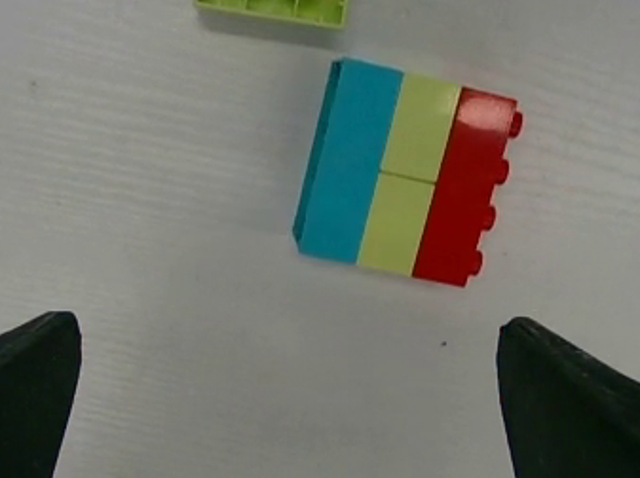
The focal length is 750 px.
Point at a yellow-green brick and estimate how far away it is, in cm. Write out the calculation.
Pixel: (403, 198)
Opposite edges: (384, 269), (407, 179)
Size in pixels = sqrt((407 - 384)**2 + (269 - 179)**2) = 93 px
True size ~ 3.0 cm
Distance = focal length * true size / size in pixels = 750 * 3.0 / 93 = 24.2 cm
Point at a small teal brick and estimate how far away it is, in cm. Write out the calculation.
Pixel: (361, 91)
Opposite edges: (321, 256), (369, 65)
Size in pixels = sqrt((369 - 321)**2 + (256 - 65)**2) = 197 px
True size ~ 6.1 cm
Distance = focal length * true size / size in pixels = 750 * 6.1 / 197 = 23.2 cm
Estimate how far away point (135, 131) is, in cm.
25.4
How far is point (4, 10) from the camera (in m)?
0.241
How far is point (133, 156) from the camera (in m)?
0.256
